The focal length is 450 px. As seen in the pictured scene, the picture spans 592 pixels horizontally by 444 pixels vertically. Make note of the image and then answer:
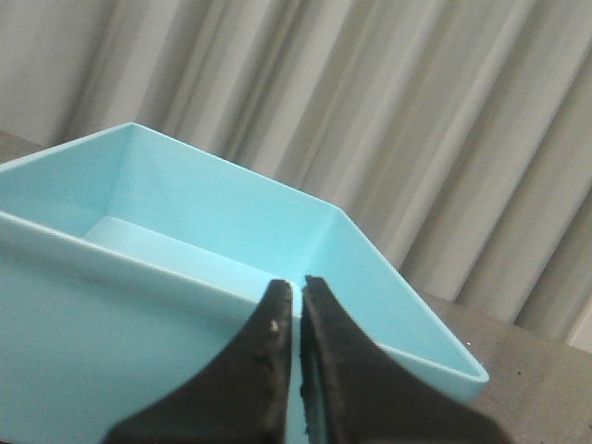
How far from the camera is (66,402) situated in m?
0.19

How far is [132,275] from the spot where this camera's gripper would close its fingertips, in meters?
0.09

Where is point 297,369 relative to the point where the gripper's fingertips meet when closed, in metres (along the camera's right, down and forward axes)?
(0.001, 0.005, -0.012)

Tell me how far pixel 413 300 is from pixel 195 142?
43.2 centimetres

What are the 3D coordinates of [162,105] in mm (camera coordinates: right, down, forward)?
(-189, -137, 645)

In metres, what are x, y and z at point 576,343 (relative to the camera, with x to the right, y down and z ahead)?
(0.522, 0.261, 0.858)

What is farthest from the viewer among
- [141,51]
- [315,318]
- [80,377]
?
[141,51]

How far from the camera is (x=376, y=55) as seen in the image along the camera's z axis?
0.67m

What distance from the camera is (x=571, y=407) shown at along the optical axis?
558 millimetres

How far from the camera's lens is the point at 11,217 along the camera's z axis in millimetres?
165

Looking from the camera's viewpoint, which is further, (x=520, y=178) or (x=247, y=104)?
(x=520, y=178)

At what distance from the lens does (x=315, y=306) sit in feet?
0.31

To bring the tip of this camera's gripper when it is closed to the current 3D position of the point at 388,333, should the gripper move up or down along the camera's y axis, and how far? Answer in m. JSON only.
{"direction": "down", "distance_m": 0.054}

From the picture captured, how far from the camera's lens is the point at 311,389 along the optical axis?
0.294ft

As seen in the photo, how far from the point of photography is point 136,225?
0.47m

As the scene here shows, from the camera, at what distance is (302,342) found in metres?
0.10

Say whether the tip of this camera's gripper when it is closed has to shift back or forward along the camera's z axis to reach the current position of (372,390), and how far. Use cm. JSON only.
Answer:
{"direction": "back", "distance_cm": 5.3}

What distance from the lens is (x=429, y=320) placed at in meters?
0.27

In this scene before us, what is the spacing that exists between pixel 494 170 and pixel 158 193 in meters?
0.54

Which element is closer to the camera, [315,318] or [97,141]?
[315,318]

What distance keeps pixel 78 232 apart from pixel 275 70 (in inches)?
15.14

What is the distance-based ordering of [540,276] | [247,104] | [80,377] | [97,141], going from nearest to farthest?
[80,377] < [97,141] < [247,104] < [540,276]

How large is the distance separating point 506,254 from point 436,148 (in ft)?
0.83

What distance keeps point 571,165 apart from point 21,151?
81.5cm

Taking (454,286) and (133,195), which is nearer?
(133,195)

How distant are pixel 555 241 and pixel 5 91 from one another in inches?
33.68

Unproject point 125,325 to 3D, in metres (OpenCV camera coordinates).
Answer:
(-0.067, 0.048, 0.181)
